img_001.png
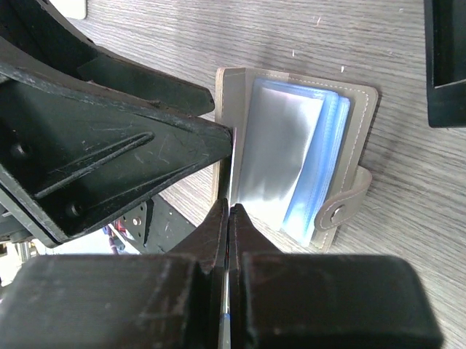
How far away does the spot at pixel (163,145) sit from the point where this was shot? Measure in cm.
12.0 cm
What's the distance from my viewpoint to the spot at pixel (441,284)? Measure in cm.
14.5 cm
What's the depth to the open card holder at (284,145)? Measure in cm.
18.2 cm
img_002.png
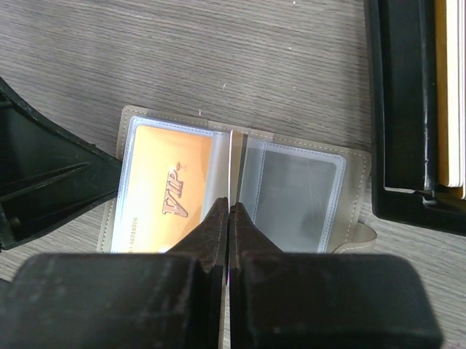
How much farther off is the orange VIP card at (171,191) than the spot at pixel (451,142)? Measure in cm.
6.5 cm
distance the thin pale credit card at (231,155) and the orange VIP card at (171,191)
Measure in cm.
4.2 cm
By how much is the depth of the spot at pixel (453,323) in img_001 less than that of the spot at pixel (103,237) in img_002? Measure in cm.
6.4 cm
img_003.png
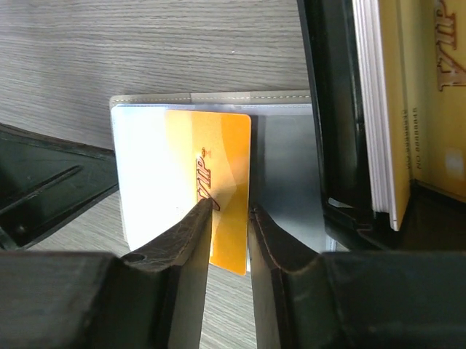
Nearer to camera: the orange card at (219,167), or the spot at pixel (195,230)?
the spot at pixel (195,230)
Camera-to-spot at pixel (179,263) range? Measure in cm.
7.0 cm
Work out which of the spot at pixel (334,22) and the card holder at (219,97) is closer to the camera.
the spot at pixel (334,22)
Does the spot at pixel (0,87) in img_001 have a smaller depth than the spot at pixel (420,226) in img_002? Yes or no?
yes
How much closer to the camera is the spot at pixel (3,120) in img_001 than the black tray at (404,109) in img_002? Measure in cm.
2.5 cm
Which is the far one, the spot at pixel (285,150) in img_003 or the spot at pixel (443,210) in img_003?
the spot at pixel (285,150) in img_003
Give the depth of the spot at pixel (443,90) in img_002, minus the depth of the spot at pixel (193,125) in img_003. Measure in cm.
-3.8 cm
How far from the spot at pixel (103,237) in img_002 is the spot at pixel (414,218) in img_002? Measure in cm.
19.6 cm
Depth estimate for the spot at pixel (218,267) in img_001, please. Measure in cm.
6.7 cm
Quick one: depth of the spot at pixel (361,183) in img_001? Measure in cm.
15.8 cm
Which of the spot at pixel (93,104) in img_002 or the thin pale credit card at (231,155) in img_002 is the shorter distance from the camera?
the thin pale credit card at (231,155) in img_002
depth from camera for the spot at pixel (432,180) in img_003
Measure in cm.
9.8 cm
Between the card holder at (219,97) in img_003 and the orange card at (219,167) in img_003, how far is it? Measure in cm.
4.1 cm
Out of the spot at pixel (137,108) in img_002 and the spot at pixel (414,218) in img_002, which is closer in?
the spot at pixel (414,218) in img_002
